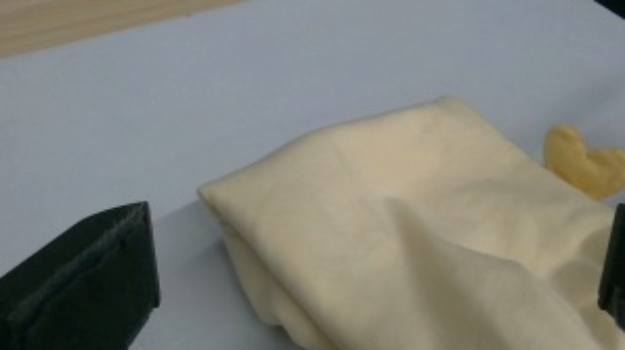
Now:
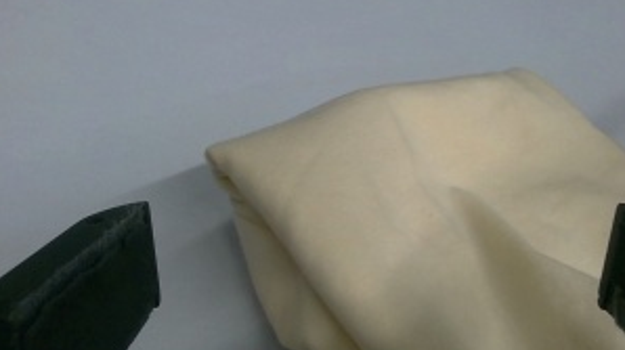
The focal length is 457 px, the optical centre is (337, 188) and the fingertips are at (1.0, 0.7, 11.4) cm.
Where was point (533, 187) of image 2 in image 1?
[451, 191]
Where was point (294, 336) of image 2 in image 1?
[268, 313]
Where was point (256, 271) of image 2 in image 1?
[241, 272]
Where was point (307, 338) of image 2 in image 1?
[276, 314]
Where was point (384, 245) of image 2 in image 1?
[326, 245]
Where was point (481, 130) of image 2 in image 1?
[409, 151]
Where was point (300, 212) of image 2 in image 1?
[262, 227]
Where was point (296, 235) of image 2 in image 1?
[260, 243]
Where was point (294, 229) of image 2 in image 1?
[259, 239]
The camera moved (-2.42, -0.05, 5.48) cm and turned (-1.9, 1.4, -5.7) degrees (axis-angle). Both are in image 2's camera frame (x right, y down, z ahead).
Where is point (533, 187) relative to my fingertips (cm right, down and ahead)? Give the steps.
Same point in image 1: (451, 191)
Lens distortion: small
With the camera's turn undone = (451, 191) rotated by (1.9, -1.4, 5.7) degrees = (439, 187)
Parallax in x = 439 − 533 = -94 px
Pixels from centre = 439 − 337 = 102 px
Depth = (focal length × move right − pixels from centre × move ahead) ÷ parallax = (457 × (-2.42) − 102 × 5.48) ÷ (-94) = (-1105.94 − 558.96) ÷ (-94) = -1664.9 ÷ (-94) = 17.7 cm
Right of the camera = (x − centre x) × depth ÷ focal length = (533 − 337) × 17.7 ÷ 457 = 7.6 cm
Down from the camera = (y − centre y) × depth ÷ focal length = (187 − 188) × 17.7 ÷ 457 = 0.0 cm
Offset = (right, down, depth) − fingertips = (7.6, 0.0, 17.7) − (1.0, 0.7, 11.4) = (6.6, -0.7, 6.3) cm
Would closing now pinch that exact spot? no
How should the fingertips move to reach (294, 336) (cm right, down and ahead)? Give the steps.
Same point in image 1: (268, 313)
Lens distortion: small
With the camera's turn undone = (268, 313) rotated by (1.9, -1.4, 5.7) degrees = (246, 289)
Parallax in x = 246 − 294 = -48 px
Pixels from centre = 246 − 337 = -91 px
Depth = (focal length × move right − pixels from centre × move ahead) ÷ parallax = (457 × (-2.42) − (-91) × 5.48) ÷ (-48) = (-1105.94 − (-498.68)) ÷ (-48) = -607.26 ÷ (-48) = 12.7 cm
Right of the camera = (x − centre x) × depth ÷ focal length = (294 − 337) × 12.7 ÷ 457 = -1.2 cm
Down from the camera = (y − centre y) × depth ÷ focal length = (336 − 188) × 12.7 ÷ 457 = 4.1 cm
Offset = (right, down, depth) − fingertips = (-1.2, 4.1, 12.7) − (1.0, 0.7, 11.4) = (-2.2, 3.4, 1.3) cm
Would closing now pinch that exact spot? no
